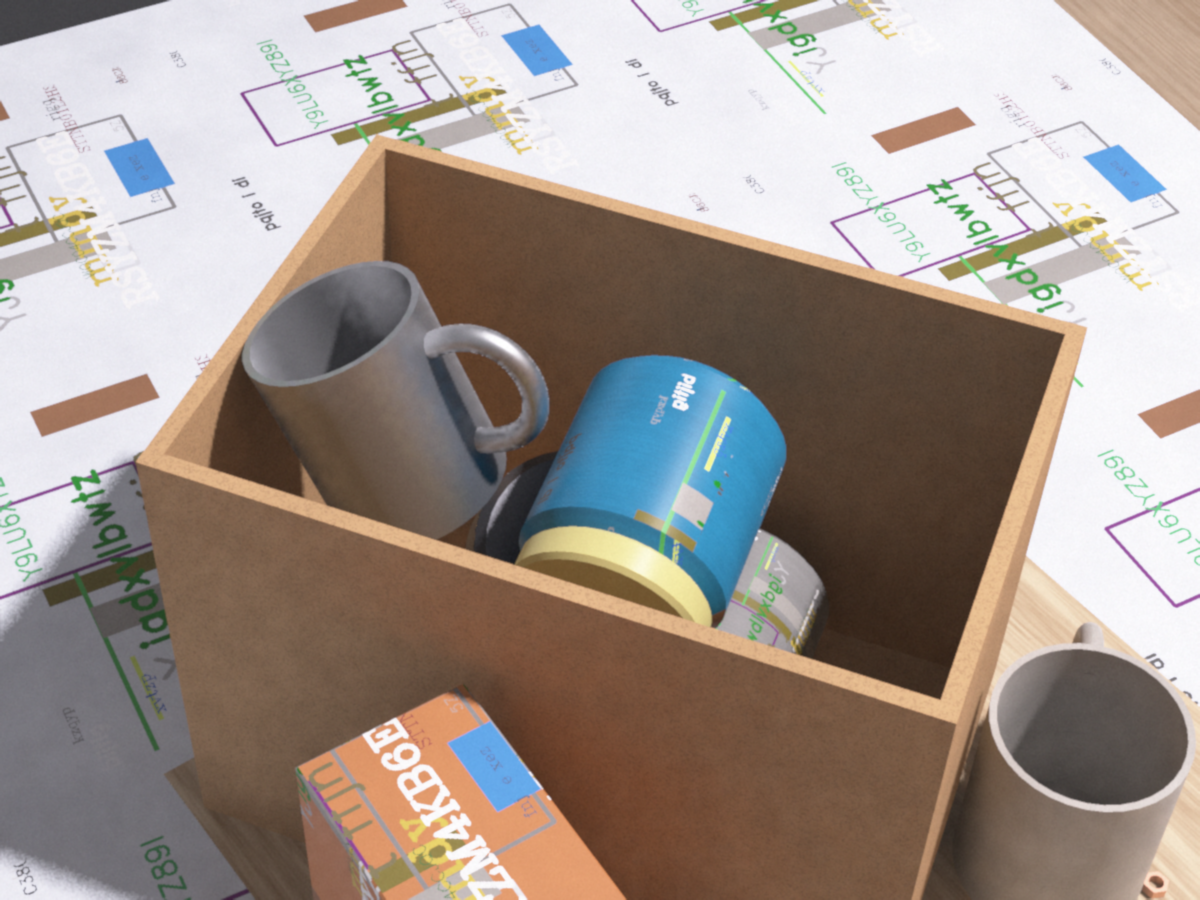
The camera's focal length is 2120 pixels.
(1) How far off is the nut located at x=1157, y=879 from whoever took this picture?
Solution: 0.898 m.
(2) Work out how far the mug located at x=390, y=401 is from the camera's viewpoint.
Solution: 0.767 m.
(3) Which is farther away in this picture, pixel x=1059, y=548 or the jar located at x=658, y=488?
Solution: Pixel x=1059, y=548.
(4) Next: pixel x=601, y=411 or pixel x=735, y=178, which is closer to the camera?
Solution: Pixel x=601, y=411.
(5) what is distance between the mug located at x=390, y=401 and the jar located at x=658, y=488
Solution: 0.102 m.
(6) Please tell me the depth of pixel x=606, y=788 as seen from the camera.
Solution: 0.786 m.
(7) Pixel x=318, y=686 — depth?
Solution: 0.811 m.
